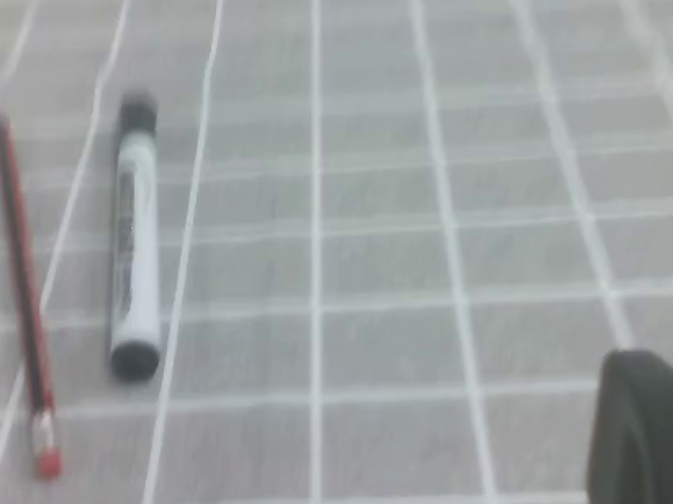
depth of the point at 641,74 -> About 41.8 cm.
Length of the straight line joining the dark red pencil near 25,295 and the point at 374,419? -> About 13.3 cm.
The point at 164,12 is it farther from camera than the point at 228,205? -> Yes.
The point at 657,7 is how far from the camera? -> About 45.7 cm.
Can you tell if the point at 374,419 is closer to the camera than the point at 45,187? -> Yes.
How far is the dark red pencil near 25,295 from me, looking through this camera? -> About 34.1 cm.
